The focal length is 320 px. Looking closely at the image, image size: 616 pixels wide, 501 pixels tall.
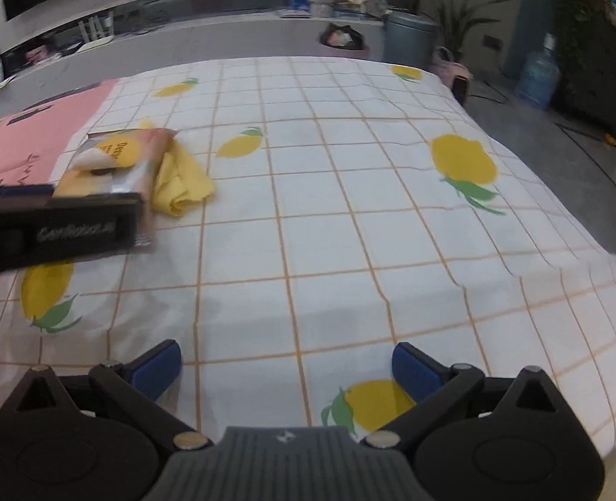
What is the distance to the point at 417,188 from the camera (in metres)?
0.240

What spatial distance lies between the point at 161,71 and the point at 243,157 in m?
0.296

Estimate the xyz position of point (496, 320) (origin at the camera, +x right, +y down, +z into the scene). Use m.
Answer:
(0.112, 0.039, 0.168)

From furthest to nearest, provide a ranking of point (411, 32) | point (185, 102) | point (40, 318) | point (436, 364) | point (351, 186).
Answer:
point (411, 32)
point (185, 102)
point (351, 186)
point (40, 318)
point (436, 364)

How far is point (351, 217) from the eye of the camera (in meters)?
0.214

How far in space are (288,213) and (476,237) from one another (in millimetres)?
133

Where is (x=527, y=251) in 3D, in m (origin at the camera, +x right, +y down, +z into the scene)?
(0.165, -0.002, 0.207)

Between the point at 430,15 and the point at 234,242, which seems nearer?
the point at 234,242

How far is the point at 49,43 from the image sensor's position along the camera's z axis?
1.136 meters

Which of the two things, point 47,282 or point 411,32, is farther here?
point 411,32

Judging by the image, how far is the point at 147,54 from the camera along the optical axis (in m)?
1.217

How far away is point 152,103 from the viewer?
331mm

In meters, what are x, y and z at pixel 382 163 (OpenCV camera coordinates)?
(0.061, -0.071, 0.258)

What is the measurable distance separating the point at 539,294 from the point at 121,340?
257mm

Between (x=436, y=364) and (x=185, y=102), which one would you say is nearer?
(x=436, y=364)

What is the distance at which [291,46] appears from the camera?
133.7 cm

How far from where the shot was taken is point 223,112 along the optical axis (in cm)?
30.8

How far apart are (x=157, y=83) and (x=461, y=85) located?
120.0 centimetres

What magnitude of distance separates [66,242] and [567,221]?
370mm

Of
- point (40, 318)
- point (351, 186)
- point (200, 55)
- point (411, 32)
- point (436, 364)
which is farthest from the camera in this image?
point (200, 55)

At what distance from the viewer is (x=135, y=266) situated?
0.178m

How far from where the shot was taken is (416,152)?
0.275 meters

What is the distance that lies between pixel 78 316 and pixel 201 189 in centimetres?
11.6
